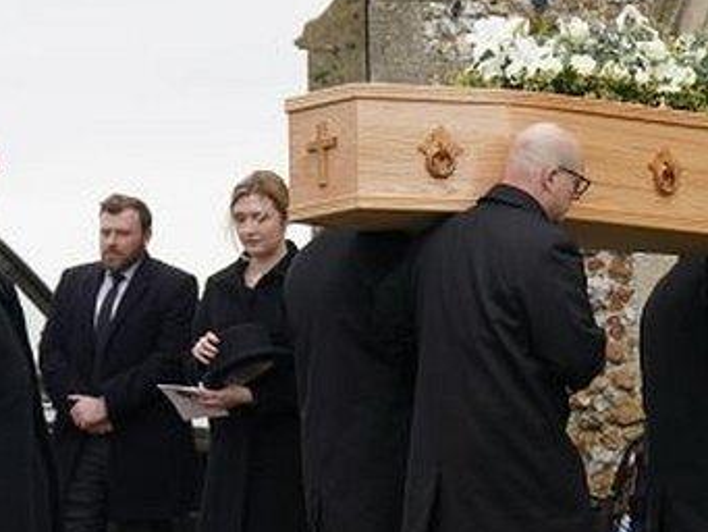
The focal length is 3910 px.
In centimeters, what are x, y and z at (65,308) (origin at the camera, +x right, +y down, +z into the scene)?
(-102, 15, 1393)

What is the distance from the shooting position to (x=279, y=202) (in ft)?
38.1

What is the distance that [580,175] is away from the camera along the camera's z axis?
9.75 meters

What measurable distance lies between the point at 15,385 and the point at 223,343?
6.82 ft

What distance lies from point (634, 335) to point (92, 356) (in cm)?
254

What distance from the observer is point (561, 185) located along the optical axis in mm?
9730

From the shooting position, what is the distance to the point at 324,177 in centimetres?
982

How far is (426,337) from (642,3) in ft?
8.28

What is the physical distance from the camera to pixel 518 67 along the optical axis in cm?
1015

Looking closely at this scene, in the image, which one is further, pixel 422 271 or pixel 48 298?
pixel 48 298

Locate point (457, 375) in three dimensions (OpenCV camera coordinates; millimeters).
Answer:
(257, 271, 9722)

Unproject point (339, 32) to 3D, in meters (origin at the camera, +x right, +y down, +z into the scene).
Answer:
(-0.05, -0.79, 13.31)

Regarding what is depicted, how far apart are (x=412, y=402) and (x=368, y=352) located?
17 cm

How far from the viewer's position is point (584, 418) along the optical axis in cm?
1209

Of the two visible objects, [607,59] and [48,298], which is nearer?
[607,59]

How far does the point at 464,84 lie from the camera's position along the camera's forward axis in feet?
33.8

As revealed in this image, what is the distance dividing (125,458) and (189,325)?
0.52 m

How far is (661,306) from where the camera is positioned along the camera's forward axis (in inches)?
418

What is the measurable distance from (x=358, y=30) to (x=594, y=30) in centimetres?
286

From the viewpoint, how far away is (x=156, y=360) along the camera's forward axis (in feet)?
44.9

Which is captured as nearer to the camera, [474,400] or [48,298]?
[474,400]
